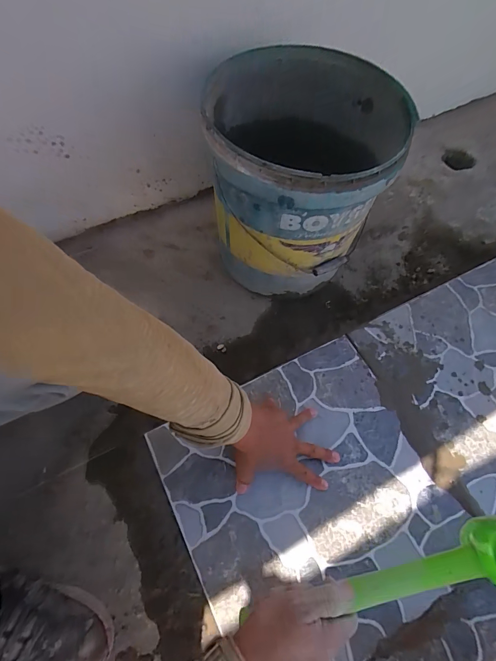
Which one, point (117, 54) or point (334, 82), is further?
point (334, 82)

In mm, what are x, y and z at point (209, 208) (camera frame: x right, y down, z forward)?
(-96, -306, 863)

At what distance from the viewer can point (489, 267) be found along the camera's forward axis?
756 millimetres

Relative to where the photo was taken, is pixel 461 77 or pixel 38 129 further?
pixel 461 77

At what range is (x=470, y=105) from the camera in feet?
3.670

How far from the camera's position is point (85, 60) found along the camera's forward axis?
1.350 feet

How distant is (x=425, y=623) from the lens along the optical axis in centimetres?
47.1

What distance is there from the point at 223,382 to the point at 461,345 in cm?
53.3

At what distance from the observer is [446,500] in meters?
0.539

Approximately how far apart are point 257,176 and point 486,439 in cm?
57.0

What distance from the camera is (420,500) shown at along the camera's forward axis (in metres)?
0.536

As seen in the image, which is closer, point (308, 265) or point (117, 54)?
point (117, 54)

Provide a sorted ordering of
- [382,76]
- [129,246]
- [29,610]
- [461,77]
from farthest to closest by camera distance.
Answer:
[461,77] > [129,246] > [382,76] > [29,610]

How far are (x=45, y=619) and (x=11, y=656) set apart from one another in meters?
0.044

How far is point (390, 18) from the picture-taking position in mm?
771

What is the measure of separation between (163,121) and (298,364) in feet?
1.753

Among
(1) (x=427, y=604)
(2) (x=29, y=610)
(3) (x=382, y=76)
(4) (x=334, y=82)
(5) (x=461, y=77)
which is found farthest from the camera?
(5) (x=461, y=77)

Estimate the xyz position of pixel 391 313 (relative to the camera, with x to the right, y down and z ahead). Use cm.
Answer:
(29.0, -3.4, 69.3)

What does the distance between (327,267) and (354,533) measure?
43.2 cm

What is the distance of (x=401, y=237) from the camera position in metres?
0.845

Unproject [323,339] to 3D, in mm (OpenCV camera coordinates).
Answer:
(146, 17, 663)

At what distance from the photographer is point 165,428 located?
570 mm

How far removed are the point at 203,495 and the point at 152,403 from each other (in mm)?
300
